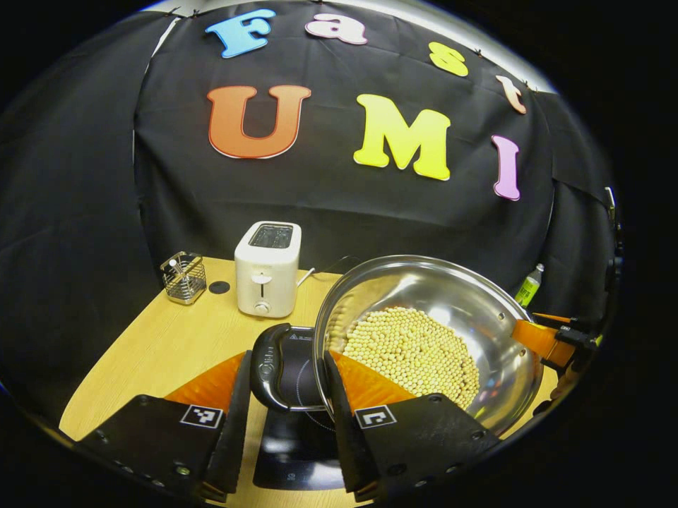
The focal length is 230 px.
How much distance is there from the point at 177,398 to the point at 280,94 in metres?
0.777

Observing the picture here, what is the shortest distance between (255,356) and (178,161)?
0.709 meters

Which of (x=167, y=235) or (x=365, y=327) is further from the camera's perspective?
(x=167, y=235)

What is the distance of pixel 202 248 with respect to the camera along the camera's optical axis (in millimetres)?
650

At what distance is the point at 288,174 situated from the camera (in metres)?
0.631

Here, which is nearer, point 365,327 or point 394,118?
point 365,327

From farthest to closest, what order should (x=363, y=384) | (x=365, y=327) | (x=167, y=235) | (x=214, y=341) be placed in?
(x=167, y=235), (x=214, y=341), (x=365, y=327), (x=363, y=384)

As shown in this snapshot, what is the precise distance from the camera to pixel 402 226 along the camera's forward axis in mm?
749

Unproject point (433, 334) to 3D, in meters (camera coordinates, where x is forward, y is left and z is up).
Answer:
(0.236, -0.117, -0.105)

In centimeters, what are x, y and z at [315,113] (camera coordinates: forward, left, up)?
(56.1, 4.7, 48.3)

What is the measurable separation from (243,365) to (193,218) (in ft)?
2.207

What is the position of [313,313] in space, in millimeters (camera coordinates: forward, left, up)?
(501, 56, -156)

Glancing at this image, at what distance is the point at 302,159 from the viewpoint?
62.0 cm

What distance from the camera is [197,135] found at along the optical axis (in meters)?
0.496

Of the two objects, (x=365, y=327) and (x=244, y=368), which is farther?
(x=365, y=327)

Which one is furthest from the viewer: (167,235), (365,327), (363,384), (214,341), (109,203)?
(167,235)

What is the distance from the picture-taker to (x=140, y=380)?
0.647ft

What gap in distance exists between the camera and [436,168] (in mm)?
698

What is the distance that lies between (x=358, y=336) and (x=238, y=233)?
1.913 feet

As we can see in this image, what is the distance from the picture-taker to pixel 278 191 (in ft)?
2.116

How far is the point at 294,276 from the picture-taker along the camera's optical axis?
1.384ft

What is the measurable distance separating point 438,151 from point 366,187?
32.4 centimetres

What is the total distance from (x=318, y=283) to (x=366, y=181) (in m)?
0.386
